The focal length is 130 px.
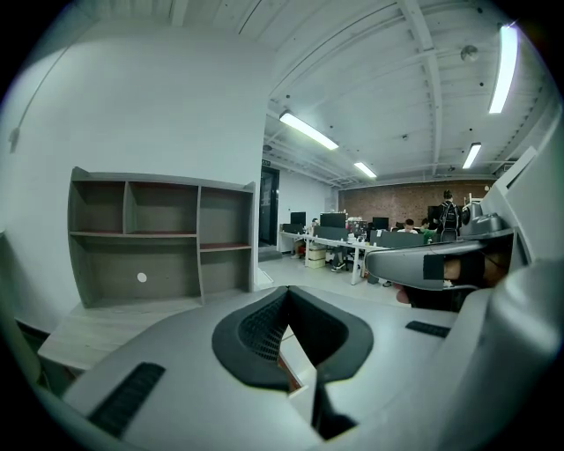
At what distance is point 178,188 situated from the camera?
50.9 centimetres

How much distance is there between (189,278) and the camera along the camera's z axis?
0.57m

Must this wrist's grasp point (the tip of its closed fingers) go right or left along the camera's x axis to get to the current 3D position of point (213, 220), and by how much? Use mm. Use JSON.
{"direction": "left", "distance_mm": 358}

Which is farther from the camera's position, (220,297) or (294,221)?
(294,221)

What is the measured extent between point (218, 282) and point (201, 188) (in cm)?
49.8

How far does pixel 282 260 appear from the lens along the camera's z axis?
11.533ft

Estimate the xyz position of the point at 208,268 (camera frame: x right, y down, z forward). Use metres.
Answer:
(-0.390, 0.235, 0.632)

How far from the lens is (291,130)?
2.24 metres

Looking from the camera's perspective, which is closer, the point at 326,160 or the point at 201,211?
the point at 201,211

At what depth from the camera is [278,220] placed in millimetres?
3873

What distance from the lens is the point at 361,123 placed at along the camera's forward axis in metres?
1.78

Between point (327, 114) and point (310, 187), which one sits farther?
point (310, 187)

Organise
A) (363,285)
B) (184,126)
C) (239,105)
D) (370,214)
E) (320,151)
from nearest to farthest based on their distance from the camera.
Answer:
1. (184,126)
2. (239,105)
3. (363,285)
4. (320,151)
5. (370,214)

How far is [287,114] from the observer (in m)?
1.35

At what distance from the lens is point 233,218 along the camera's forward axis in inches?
27.36

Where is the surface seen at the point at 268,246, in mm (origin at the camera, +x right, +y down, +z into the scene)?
(-408, 650, 3820)

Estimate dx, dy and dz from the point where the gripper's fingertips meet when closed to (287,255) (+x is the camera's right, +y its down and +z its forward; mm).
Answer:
(151, 904, 3794)

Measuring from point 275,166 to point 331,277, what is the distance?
10.792ft

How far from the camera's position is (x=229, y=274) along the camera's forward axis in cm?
69.6

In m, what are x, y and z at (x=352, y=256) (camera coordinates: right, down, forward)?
(1.831, 0.867, 3.221)

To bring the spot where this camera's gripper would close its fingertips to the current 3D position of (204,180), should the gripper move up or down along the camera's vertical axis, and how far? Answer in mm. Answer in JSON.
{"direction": "up", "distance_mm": 270}

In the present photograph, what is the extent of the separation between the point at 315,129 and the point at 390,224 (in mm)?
4210

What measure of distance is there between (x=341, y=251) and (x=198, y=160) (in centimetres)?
277.3

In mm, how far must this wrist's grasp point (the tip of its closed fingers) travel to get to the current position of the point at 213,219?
641

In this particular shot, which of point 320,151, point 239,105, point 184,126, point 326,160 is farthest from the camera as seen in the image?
point 326,160

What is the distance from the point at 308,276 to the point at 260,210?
8.446 ft

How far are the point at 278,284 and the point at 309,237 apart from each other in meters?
1.25
